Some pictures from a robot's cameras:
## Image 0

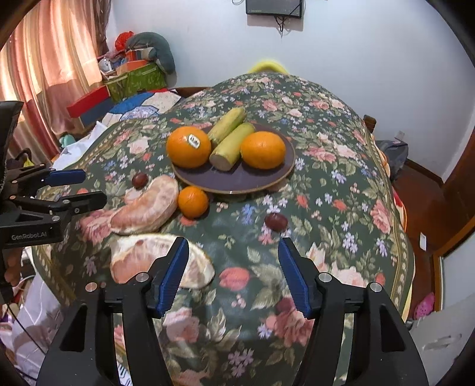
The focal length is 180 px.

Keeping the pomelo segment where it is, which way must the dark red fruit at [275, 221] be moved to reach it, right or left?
left
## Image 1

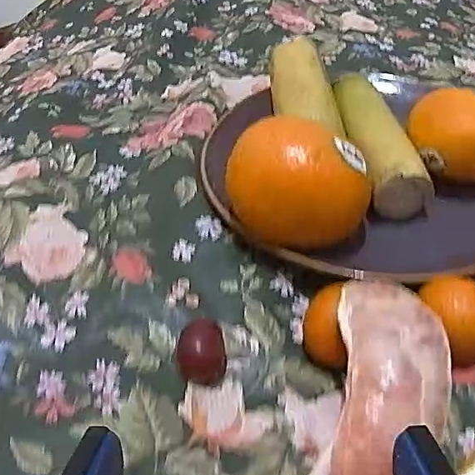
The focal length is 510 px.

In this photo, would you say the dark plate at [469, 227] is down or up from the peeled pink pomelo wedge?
up
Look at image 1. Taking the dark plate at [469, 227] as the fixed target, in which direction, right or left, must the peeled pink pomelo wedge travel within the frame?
right
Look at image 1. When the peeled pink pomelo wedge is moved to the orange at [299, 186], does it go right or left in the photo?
left
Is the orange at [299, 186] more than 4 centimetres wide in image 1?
yes
